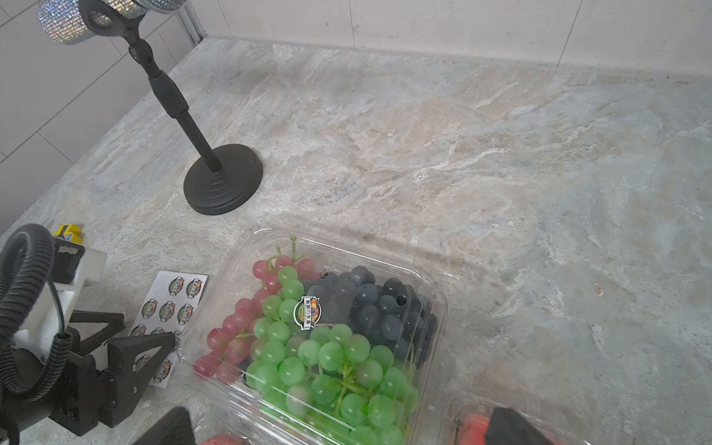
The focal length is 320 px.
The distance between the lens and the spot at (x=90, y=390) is 24 cm.
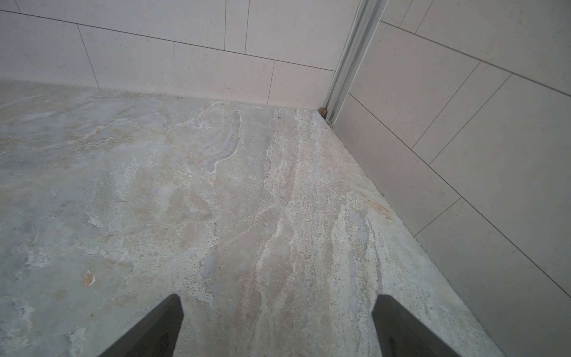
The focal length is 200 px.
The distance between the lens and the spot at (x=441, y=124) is 25 cm.
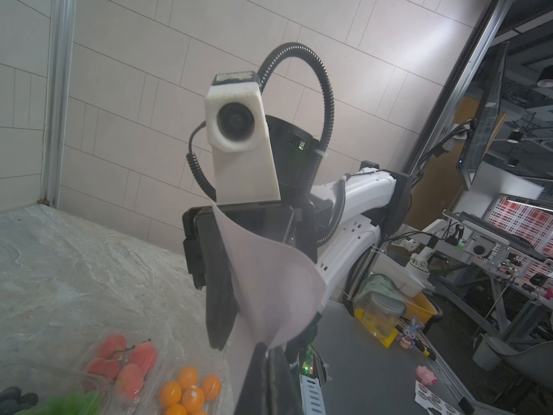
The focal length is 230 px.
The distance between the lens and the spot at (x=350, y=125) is 66 cm.
